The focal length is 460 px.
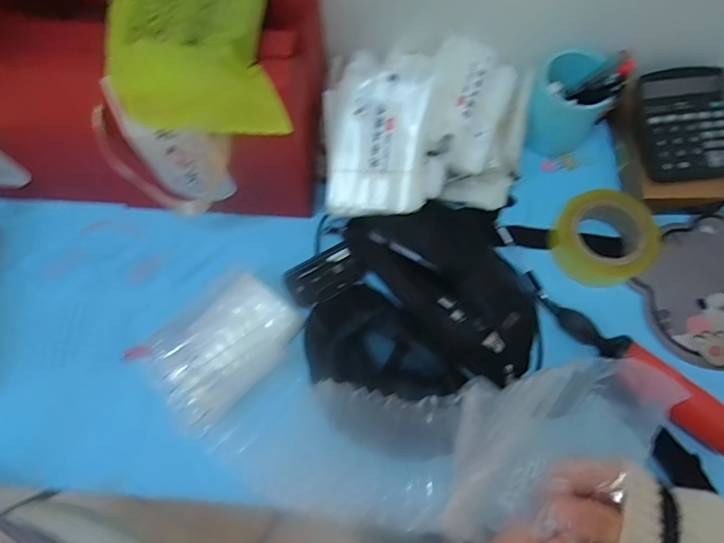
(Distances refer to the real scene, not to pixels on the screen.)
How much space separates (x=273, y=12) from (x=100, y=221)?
36.3 centimetres

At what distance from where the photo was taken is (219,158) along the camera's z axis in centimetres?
53.0

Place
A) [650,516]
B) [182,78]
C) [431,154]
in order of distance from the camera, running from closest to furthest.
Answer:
[650,516], [182,78], [431,154]

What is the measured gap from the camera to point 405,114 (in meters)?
0.55

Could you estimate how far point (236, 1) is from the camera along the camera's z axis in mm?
410

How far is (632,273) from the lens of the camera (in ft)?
1.89

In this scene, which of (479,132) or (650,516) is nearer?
(650,516)

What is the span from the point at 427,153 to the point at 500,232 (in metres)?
0.16

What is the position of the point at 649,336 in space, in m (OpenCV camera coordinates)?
(0.364, 0.082, 0.583)

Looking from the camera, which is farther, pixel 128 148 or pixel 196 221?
pixel 196 221

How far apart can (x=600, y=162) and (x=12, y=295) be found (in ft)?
2.72

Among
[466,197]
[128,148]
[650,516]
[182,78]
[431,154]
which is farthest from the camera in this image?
[466,197]

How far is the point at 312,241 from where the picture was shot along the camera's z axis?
644 mm

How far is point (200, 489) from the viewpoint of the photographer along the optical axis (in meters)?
0.53

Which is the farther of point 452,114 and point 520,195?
point 520,195

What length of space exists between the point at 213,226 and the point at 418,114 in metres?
0.32

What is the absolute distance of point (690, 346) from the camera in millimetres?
581

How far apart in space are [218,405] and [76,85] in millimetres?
382

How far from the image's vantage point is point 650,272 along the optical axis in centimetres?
61.5

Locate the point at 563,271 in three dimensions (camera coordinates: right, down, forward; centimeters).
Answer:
(26.7, 0.1, 60.9)

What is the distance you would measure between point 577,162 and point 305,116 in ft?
1.33

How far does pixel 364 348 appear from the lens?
1.916 ft

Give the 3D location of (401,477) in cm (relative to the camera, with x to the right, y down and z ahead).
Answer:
(4.1, 21.4, 47.9)
